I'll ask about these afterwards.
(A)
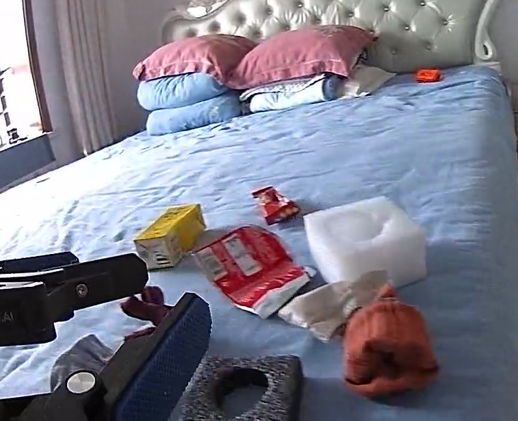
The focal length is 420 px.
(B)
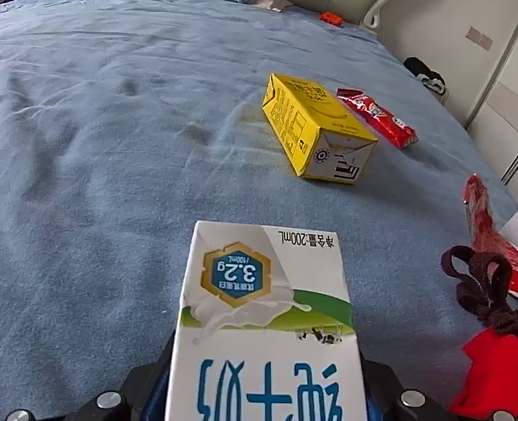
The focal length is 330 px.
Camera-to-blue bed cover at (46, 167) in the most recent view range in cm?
approximately 17.6 centimetres

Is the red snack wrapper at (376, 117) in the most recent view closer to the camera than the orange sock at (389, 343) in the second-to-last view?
no

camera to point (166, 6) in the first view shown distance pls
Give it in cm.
approximately 261.2 centimetres

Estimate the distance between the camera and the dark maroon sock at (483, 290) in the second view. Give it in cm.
approximately 14.8 centimetres

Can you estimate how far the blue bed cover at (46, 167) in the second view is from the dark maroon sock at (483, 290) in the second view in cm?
approximately 27.3 centimetres

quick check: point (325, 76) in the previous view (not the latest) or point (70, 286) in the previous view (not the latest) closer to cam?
point (70, 286) in the previous view (not the latest)

